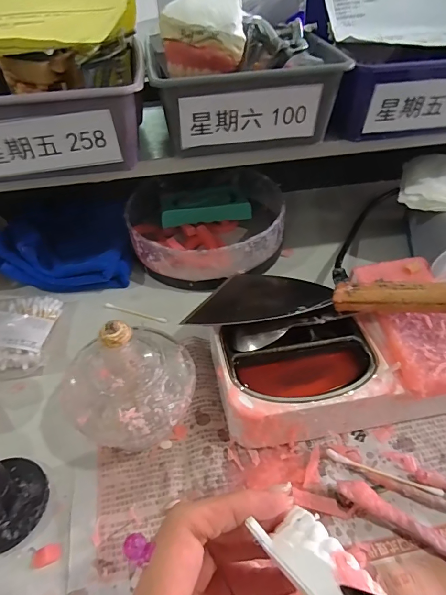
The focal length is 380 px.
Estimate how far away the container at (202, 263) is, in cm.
44.8
